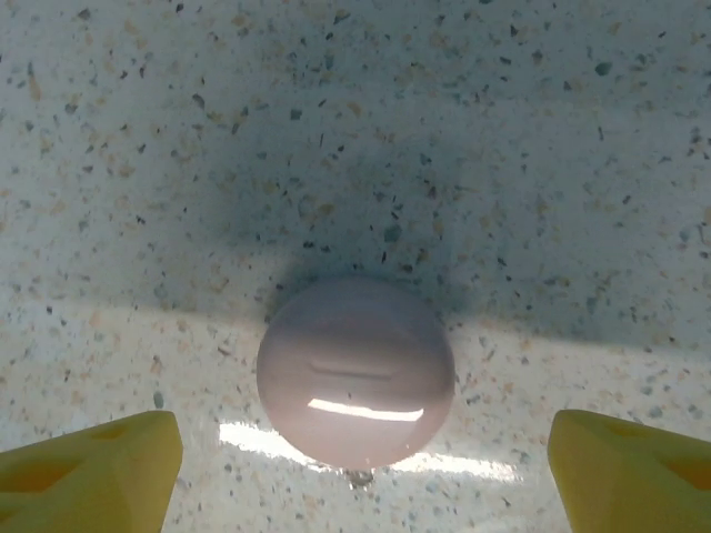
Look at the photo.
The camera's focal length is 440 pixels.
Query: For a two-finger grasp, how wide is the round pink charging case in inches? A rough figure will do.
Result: I'd put it at 2 inches.
